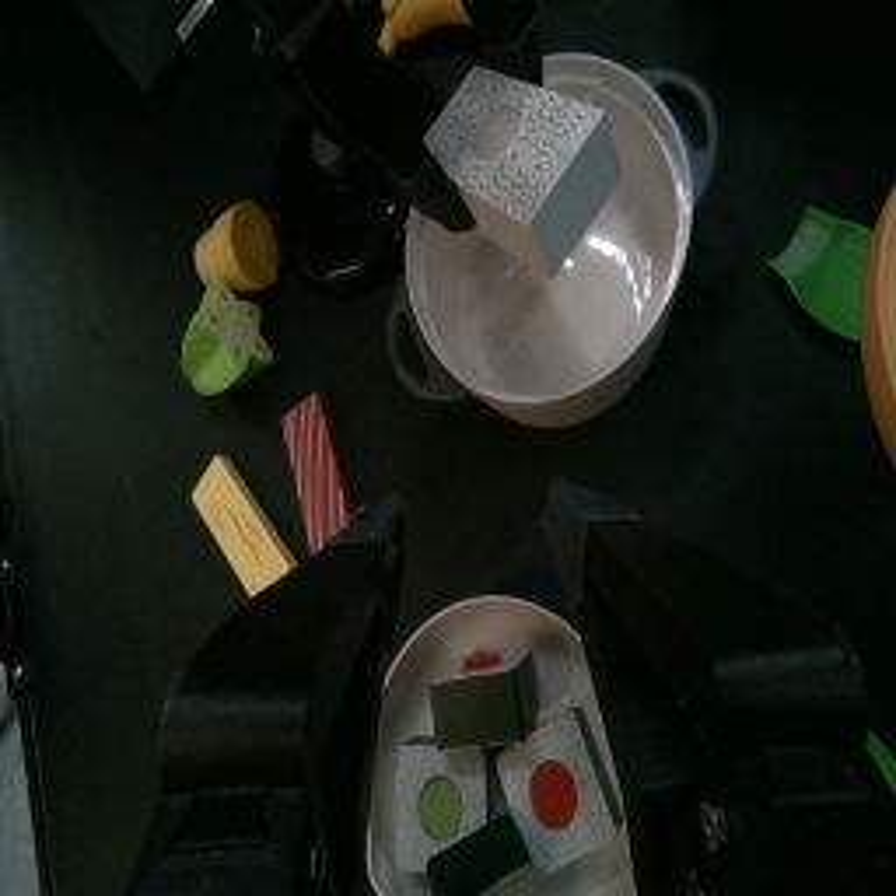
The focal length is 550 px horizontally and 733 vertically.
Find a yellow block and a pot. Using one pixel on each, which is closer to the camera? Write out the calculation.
Yellow block: pixel (222, 498), depth ≈ 31.1 cm
Pot: pixel (561, 351), depth ≈ 27.0 cm
Compare the depths: 27.0 < 31.1
Closer: pot
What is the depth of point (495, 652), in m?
0.244
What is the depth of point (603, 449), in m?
0.260
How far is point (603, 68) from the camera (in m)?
0.230
